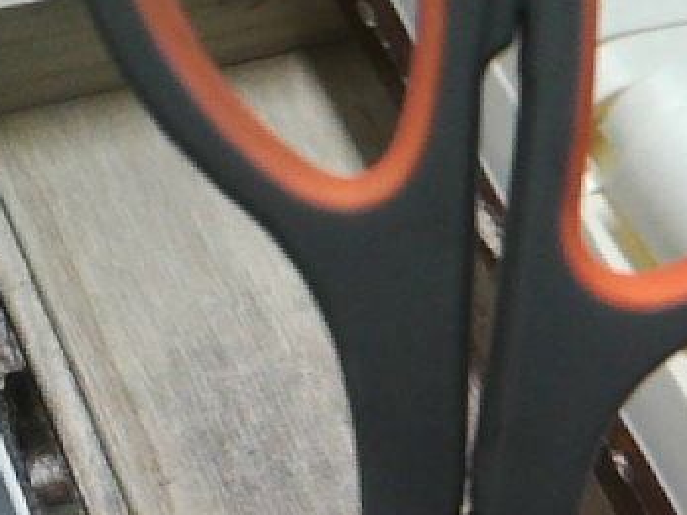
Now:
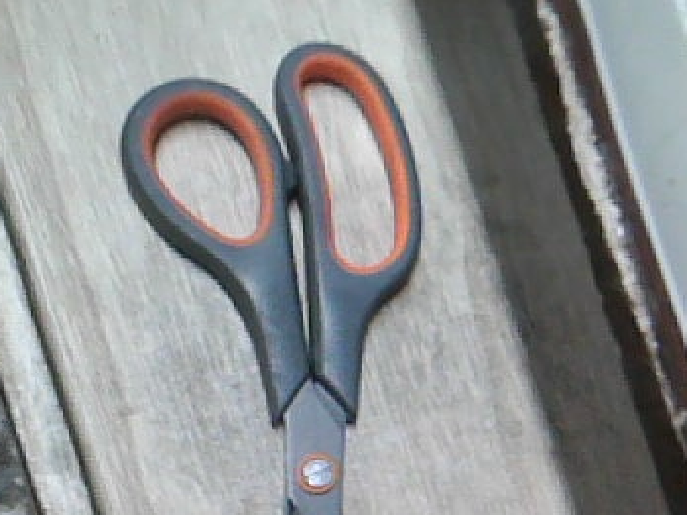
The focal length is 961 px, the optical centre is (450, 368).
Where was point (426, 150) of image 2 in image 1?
hidden
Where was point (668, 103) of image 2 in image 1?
hidden
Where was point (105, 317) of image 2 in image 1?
[142, 411]
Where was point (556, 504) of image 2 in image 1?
out of view
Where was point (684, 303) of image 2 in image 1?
hidden
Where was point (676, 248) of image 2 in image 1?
hidden
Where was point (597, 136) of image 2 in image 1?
[488, 201]
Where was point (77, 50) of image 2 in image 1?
[104, 216]
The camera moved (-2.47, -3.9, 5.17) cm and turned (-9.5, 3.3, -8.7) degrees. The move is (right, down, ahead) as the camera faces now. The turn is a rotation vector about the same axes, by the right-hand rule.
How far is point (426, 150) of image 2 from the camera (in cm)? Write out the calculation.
Match in image 1: hidden, so can't triangulate
Depth by eye ≈ 28.1 cm
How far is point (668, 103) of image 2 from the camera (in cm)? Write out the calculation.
Match in image 1: hidden, so can't triangulate
Depth by eye ≈ 18.0 cm
